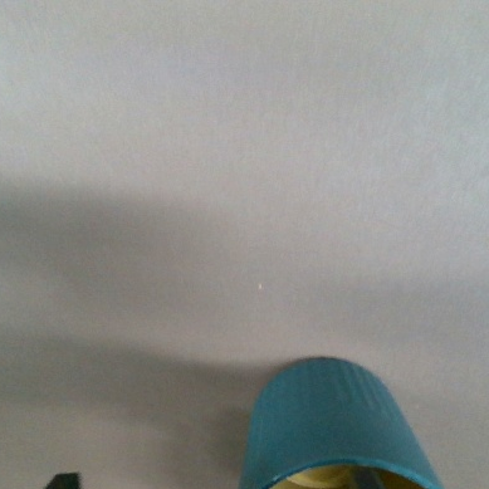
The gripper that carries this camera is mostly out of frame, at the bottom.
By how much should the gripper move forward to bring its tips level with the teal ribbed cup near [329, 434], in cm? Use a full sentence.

For the fingertips to be even with the teal ribbed cup near [329, 434], the arm must advance 0.6 centimetres.

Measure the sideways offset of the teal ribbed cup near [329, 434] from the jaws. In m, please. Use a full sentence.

I need to move sideways to line up with the teal ribbed cup near [329, 434], and the move is 0.038 metres to the right.

